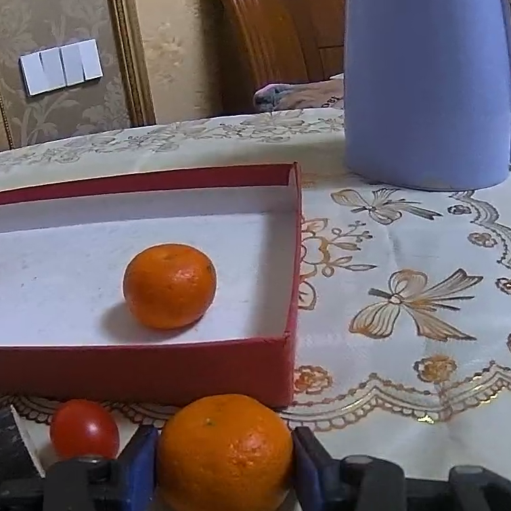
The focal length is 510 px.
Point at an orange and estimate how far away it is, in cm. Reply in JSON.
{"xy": [168, 286], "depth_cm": 22.4}
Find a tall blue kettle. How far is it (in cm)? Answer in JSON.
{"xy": [435, 97], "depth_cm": 32.5}
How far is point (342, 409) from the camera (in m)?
0.185
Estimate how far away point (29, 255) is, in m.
0.336
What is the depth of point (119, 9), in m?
0.950
